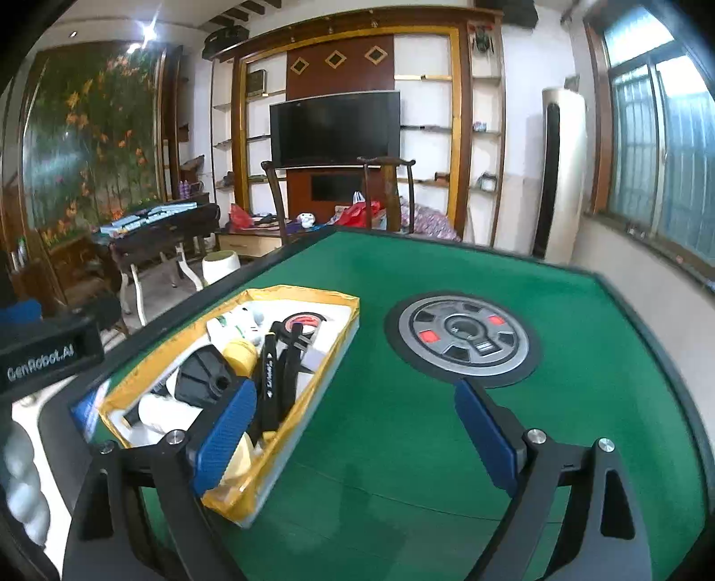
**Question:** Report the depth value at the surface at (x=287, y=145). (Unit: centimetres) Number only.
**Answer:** 226.3

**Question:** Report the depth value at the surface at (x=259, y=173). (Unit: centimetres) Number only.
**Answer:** 261.0

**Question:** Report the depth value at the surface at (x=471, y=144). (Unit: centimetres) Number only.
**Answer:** 179.7

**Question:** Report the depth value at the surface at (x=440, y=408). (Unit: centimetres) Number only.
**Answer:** 25.0

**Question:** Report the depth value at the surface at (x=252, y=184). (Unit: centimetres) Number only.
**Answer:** 269.7

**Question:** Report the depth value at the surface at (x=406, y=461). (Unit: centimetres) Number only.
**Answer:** 19.9

